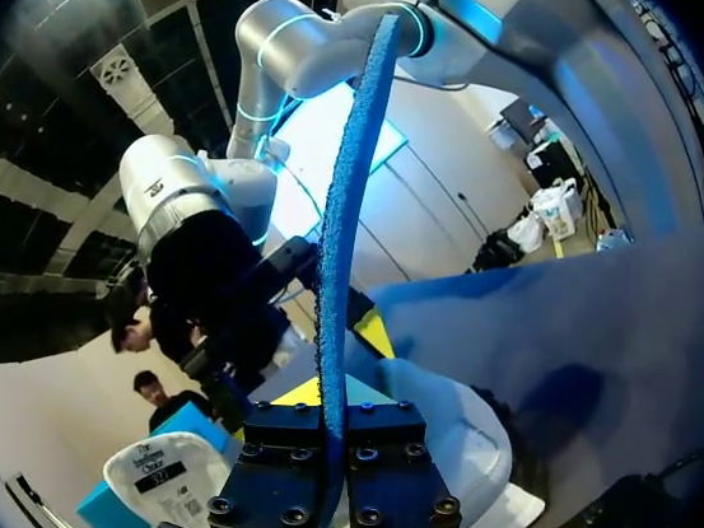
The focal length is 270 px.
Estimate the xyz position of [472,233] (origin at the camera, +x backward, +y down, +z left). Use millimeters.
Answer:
(-2275, -283, -1104)

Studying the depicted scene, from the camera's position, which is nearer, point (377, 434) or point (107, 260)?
point (377, 434)

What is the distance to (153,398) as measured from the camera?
1274 millimetres

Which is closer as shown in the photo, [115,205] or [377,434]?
[377,434]

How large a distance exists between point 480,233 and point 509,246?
0.380 metres

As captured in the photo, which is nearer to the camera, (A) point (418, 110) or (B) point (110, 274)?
(A) point (418, 110)

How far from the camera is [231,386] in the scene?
156mm

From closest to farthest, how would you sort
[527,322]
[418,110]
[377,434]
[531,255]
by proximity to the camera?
1. [377,434]
2. [527,322]
3. [531,255]
4. [418,110]

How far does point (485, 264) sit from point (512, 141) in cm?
127.2

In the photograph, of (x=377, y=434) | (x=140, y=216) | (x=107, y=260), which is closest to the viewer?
(x=377, y=434)

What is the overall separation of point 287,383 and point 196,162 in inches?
23.81

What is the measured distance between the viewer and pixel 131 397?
1.606 meters

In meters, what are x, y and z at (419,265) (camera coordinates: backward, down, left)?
(-2.244, 0.009, -0.574)

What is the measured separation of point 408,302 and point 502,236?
1.891 m

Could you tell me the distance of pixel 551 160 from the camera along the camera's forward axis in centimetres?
166.5

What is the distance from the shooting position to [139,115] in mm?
3211

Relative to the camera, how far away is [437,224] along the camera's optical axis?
7.330 feet

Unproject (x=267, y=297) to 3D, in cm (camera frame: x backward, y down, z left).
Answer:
(-17.5, 2.2, 5.7)

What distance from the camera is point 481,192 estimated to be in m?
2.263

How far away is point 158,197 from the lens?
17.8cm

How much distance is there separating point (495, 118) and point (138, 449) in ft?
9.957

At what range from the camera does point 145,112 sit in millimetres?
3291

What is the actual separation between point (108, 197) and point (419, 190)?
593.8 cm
